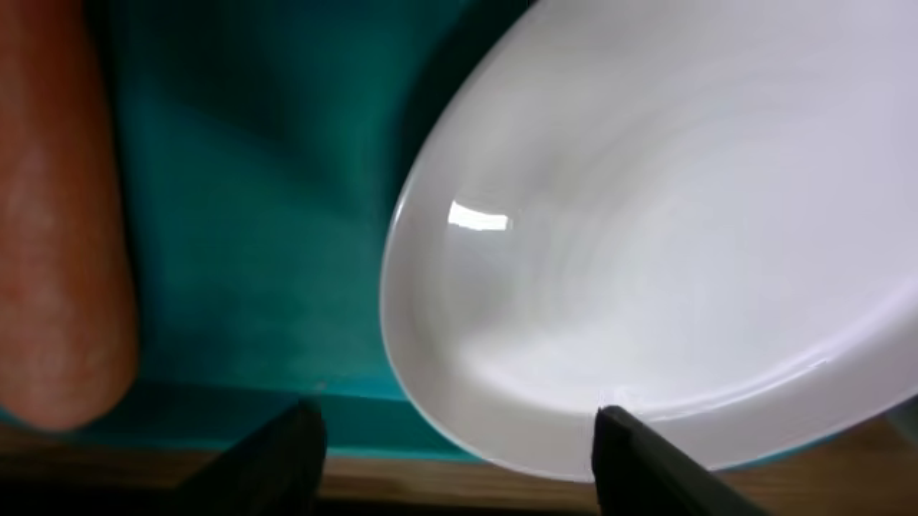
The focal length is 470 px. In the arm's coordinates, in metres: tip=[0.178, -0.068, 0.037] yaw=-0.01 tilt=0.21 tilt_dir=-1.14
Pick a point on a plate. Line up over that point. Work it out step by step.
Plate: at (660, 215)
Going straight down, the gripper lands at: (443, 282)
Offset right in the image ≈ 0.059 m
Offset up in the image ≈ 0.019 m
Image right, in the arm's axes = (cos(yaw), sin(yaw)) = (cos(-0.01), sin(-0.01)) = (1.000, -0.010)
Image up, in the arm's axes = (-sin(yaw), cos(yaw)) = (0.010, 1.000)
Move = offset right × image right + offset up × image up = 0.059 × (1.000, -0.010) + 0.019 × (0.010, 1.000) = (0.059, 0.018) m
Target = tip + move = (0.178, -0.068) + (0.059, 0.018) = (0.237, -0.050) m
Length of the move = √(0.059² + 0.018²) = 0.062 m
Already lined up (within 0.02 m)? 0.062 ≥ 0.02, so no
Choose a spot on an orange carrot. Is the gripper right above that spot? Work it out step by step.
Orange carrot: at (59, 215)
Going straight down, the gripper lands at: (443, 282)
Offset right in the image ≈ -0.077 m
Offset up in the image ≈ 0.035 m
Image right, in the arm's axes = (cos(yaw), sin(yaw)) = (cos(-0.01), sin(-0.01)) = (1.000, -0.010)
Image up, in the arm's axes = (-sin(yaw), cos(yaw)) = (0.010, 1.000)
Move = offset right × image right + offset up × image up = -0.077 × (1.000, -0.010) + 0.035 × (0.010, 1.000) = (-0.077, 0.036) m
Target = tip + move = (0.178, -0.068) + (-0.077, 0.036) = (0.101, -0.032) m
Length of the move = √((-0.077)² + 0.036²) = 0.085 m
Lined up (within 0.02 m)? 0.085 ≥ 0.02, so no
